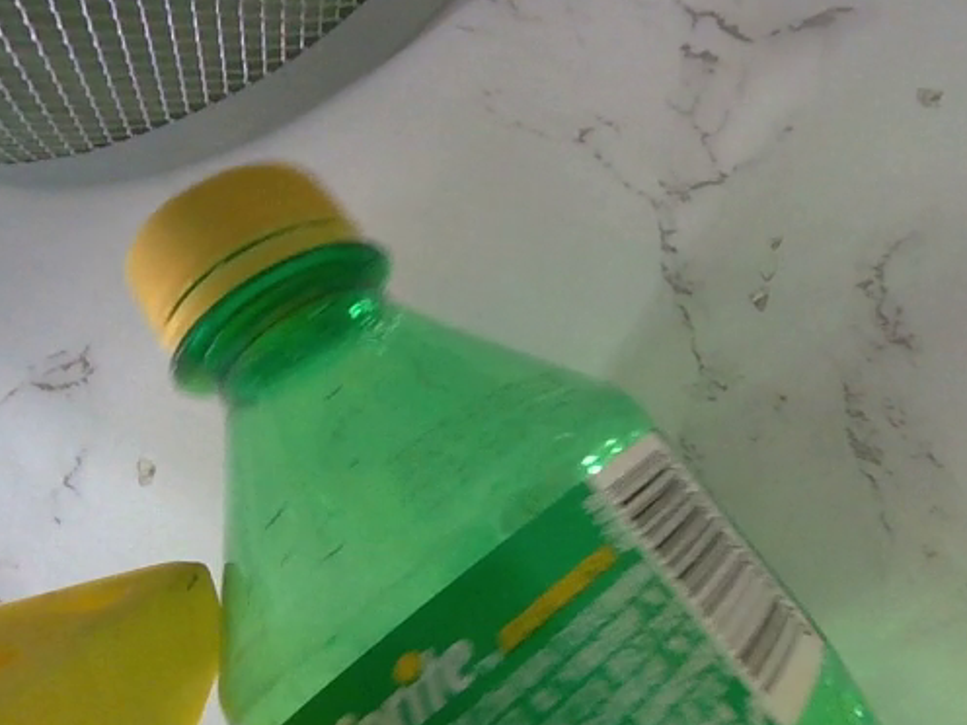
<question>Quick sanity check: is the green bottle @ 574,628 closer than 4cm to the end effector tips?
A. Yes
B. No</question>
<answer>A.</answer>
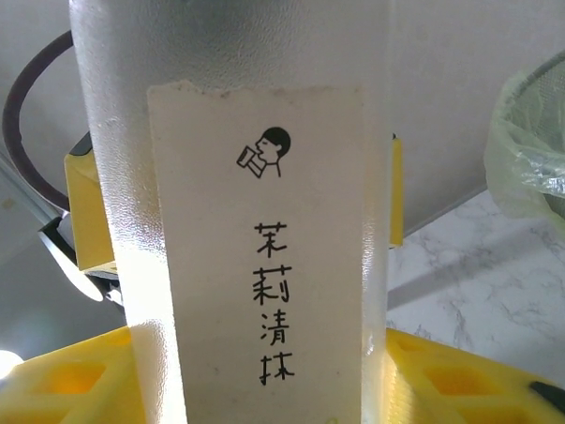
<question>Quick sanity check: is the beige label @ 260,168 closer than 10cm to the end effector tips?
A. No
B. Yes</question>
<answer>B.</answer>
